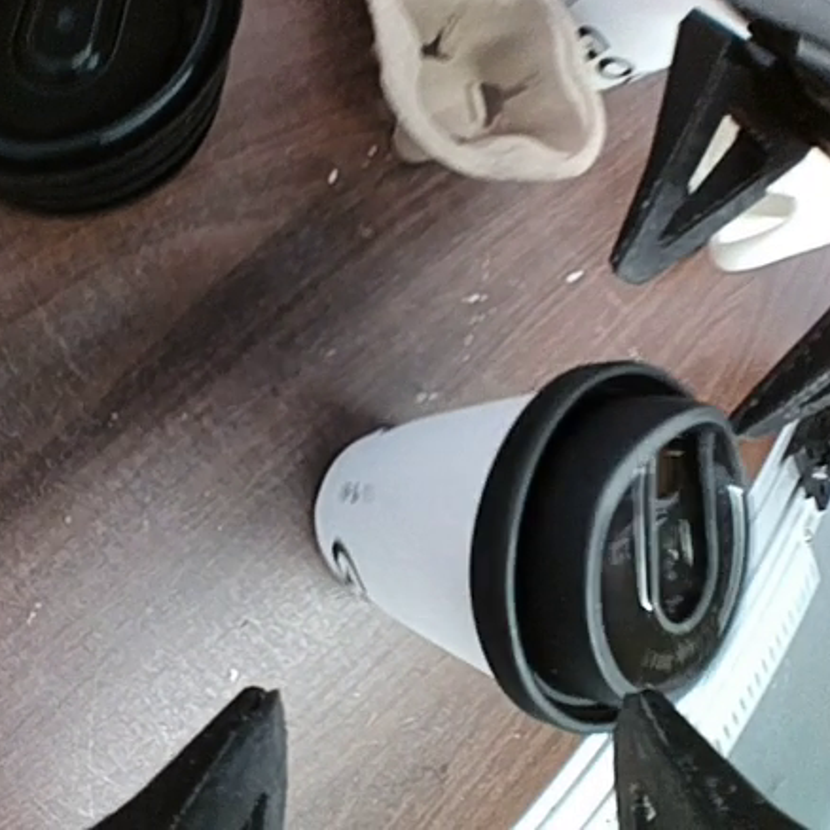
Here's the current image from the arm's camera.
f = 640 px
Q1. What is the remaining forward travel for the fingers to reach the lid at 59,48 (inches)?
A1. approx. 3.3 inches

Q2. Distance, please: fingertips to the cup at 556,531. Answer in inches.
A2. approx. 1.6 inches

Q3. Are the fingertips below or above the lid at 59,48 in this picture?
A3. below

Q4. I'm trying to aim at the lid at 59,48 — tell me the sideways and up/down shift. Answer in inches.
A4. 3.9 inches to the left, then 4.5 inches up

